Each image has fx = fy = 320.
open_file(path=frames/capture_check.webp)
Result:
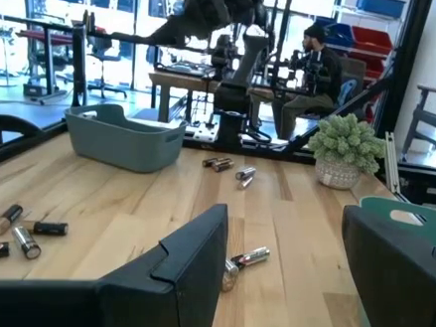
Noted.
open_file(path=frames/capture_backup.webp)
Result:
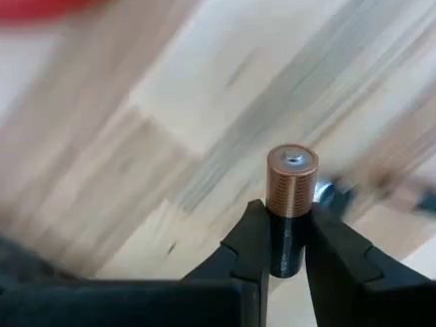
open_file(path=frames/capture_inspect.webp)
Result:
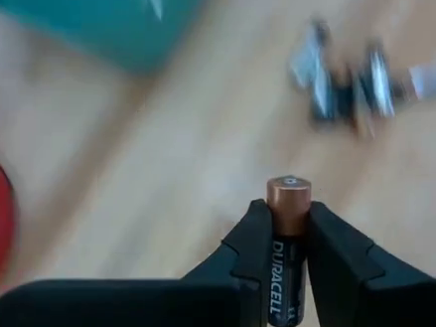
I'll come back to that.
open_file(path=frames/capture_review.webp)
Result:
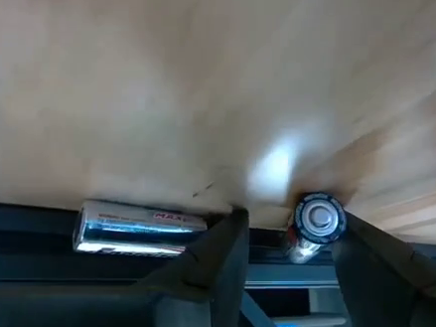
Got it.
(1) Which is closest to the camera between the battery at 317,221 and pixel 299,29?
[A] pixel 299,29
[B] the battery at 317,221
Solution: A
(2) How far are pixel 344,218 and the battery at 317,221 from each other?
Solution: 0.3 inches
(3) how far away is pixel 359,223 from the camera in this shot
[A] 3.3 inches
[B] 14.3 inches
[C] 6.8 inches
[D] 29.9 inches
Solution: A
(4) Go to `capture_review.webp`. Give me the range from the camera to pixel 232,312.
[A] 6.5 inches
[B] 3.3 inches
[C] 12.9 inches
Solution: B
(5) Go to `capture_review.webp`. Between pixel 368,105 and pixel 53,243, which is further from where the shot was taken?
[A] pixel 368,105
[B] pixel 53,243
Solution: B
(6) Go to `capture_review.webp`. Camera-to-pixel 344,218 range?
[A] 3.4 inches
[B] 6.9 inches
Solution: A
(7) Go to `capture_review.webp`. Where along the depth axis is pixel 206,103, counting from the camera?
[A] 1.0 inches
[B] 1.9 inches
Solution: B
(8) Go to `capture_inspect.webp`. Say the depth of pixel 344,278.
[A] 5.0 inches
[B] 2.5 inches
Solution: B
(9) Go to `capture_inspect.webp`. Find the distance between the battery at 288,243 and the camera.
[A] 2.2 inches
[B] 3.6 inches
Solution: B
